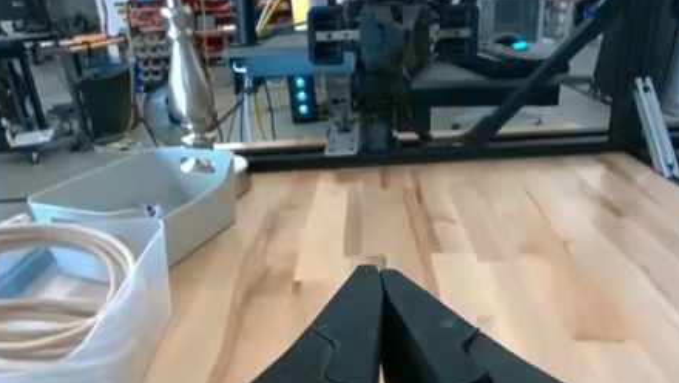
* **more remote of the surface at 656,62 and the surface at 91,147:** the surface at 91,147
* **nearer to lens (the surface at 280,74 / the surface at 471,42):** the surface at 471,42
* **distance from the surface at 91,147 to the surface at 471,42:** 430.6 centimeters
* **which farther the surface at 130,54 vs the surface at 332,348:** the surface at 130,54
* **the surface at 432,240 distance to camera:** 54.0 centimeters
